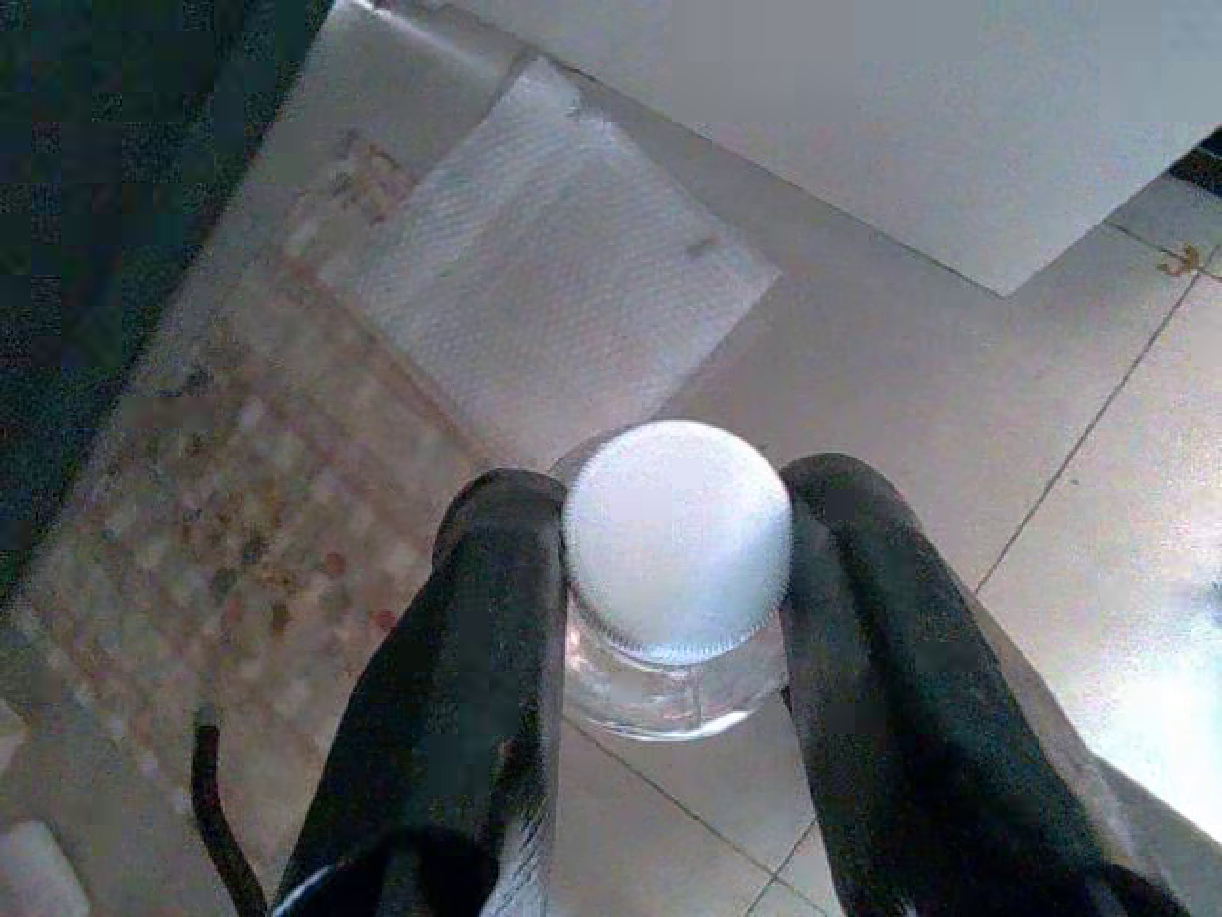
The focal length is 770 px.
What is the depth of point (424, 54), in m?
0.708
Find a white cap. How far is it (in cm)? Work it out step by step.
Position in the image: (676, 511)
Edges: (677, 421), (677, 663)
Apparent span = 663 − 421 = 242 px
Physical span ≈ 2.9 cm
Depth = focal length × physical span ÷ apparent span = 770 × 2.9 ÷ 242 = 9.2 cm
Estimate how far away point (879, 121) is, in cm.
45.6
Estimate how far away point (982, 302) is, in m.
0.609
